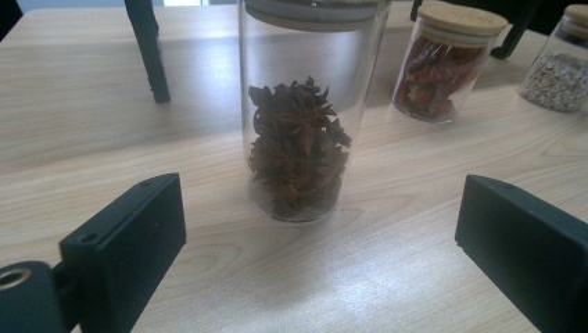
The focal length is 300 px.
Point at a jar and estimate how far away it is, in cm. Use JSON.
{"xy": [456, 31], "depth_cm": 22.6}
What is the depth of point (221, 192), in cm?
19.0
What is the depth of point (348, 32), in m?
0.110
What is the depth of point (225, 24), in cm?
46.7
